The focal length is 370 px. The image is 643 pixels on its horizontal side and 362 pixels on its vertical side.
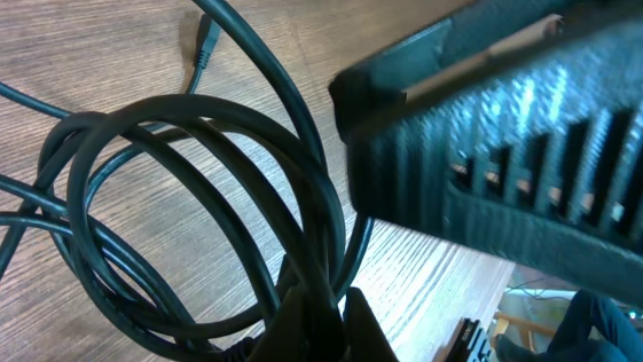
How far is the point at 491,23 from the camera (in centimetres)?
8.1

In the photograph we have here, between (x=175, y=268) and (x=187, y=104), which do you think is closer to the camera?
(x=187, y=104)

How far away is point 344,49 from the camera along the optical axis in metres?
0.401

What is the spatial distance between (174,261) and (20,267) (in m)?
0.083

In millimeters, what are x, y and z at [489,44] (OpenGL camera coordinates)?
(38, 31, -83)

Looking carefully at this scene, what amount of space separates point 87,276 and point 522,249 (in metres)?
0.141

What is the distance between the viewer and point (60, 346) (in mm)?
207

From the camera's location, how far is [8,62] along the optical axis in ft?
0.675

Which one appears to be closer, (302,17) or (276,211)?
(276,211)

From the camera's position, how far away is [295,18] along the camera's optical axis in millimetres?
357

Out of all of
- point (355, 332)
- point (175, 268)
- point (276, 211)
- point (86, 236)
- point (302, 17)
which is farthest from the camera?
point (302, 17)

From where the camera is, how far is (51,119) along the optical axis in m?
0.216

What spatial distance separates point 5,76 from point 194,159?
114mm

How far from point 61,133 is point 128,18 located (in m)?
0.154

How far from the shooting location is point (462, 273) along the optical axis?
1.692 feet

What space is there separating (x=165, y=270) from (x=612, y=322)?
1.735 m

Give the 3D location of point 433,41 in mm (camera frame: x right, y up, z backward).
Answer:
(25, 31, -83)

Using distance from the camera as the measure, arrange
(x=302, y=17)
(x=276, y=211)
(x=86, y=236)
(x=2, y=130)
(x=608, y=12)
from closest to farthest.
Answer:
(x=608, y=12), (x=276, y=211), (x=86, y=236), (x=2, y=130), (x=302, y=17)

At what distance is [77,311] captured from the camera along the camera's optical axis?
0.215m

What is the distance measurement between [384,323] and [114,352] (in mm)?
259

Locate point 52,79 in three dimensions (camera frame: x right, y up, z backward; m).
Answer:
(-0.159, 0.060, -0.218)

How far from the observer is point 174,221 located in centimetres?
25.8
